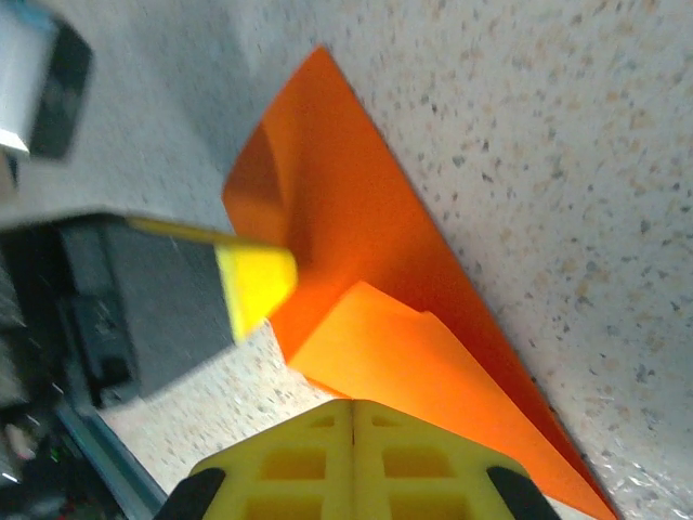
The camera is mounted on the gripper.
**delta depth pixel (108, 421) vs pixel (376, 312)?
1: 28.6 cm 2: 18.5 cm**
2

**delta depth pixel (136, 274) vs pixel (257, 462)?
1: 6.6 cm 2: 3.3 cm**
1

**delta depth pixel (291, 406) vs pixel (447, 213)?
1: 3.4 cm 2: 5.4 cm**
2

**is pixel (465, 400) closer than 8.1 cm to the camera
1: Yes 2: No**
2

